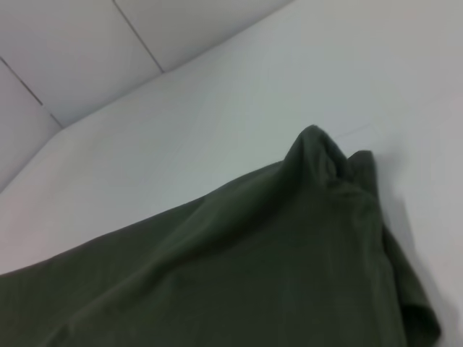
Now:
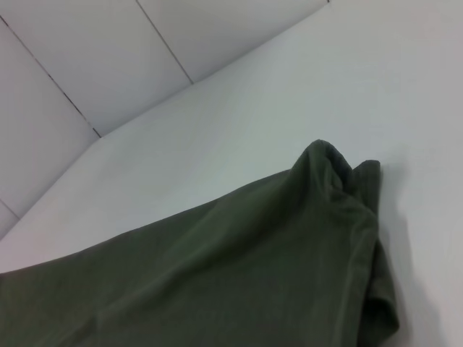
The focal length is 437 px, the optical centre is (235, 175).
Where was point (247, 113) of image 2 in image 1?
[226, 117]
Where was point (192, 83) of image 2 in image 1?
[163, 72]
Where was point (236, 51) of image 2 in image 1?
[212, 38]
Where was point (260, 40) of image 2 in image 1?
[238, 26]
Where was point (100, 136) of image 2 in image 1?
[62, 126]
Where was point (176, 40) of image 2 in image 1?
[144, 24]
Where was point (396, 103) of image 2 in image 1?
[410, 127]
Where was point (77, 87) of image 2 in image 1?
[35, 74]
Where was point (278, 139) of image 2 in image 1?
[265, 158]
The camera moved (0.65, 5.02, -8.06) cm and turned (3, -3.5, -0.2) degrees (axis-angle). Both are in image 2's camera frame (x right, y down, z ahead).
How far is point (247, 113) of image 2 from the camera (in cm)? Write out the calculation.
Match in image 1: (226, 117)
Lens distortion: small
Corrected for the turn = (226, 117) rotated by (-3, 3.5, 0.2) degrees = (253, 140)
Shift in y = 140 - 113 = 27 px
Pixels from centre = 140 - 175 = -35 px
Depth = (focal length * move down - pixels from centre * move ahead) / shift = (437 * 5.02 - (-35) * (-8.06)) / 27 = (2193.74 - 282.1) / 27 = 1911.64 / 27 = 70.8 cm
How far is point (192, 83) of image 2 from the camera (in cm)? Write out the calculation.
Match in image 1: (163, 72)
Lens distortion: small
Corrected for the turn = (163, 72) rotated by (-3, 3.5, 0.2) degrees = (191, 96)
Shift in y = 96 - 83 = 13 px
Pixels from centre = 96 - 175 = -79 px
Depth = (focal length * move down - pixels from centre * move ahead) / shift = (437 * 5.02 - (-79) * (-8.06)) / 13 = (2193.74 - 636.74) / 13 = 1557 / 13 = 119.8 cm
